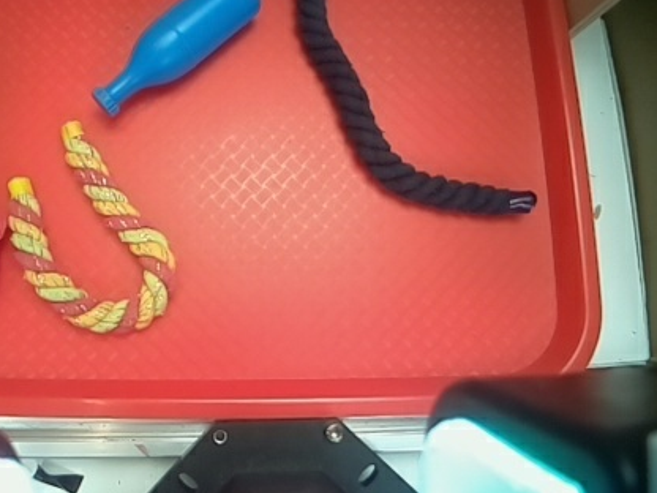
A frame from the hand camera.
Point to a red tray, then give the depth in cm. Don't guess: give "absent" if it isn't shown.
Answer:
(417, 289), 31.8 cm
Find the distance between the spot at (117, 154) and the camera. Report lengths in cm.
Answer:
29.5 cm.
